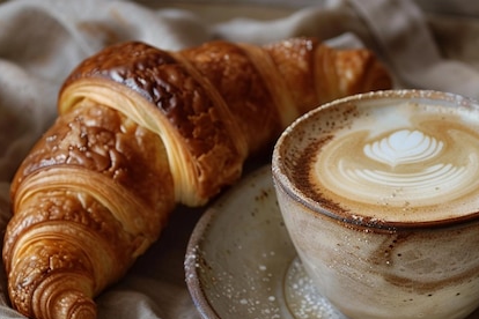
Q1. From this vantage point, how far off is the baked croissant at (152, 156)? Measure in cm. Just the number.
A1. 57.0

Q2. Depth of the ceramic coffee cup at (420, 206) from the viewer? Measure in cm. Just the number.
A2. 49.5

Q3. What's the range from the camera to the spot at (292, 305)? Measure in cm. Just the number.
A3. 54.7

